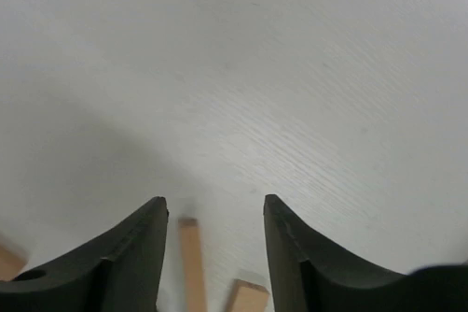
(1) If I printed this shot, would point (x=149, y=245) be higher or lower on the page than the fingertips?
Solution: Point (x=149, y=245) is lower in the shot.
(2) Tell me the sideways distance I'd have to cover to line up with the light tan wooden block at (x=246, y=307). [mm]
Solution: Should be 19 millimetres to the right.
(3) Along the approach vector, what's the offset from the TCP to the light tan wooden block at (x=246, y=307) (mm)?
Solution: The light tan wooden block at (x=246, y=307): 9 millimetres.
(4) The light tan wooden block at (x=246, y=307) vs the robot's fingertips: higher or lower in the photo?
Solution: The light tan wooden block at (x=246, y=307) is lower in the photo.
